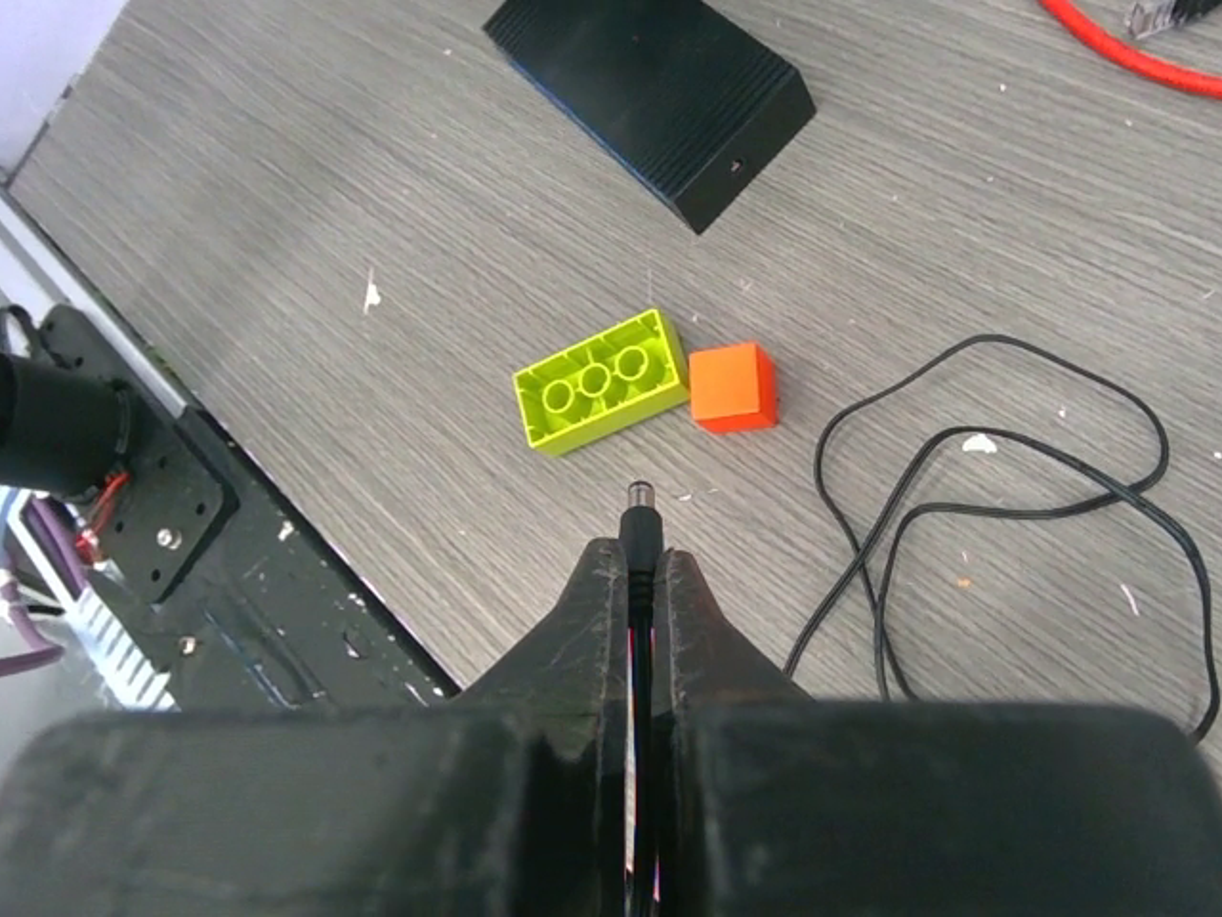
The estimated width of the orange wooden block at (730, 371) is 29 mm.
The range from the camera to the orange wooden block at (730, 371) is 285 mm.
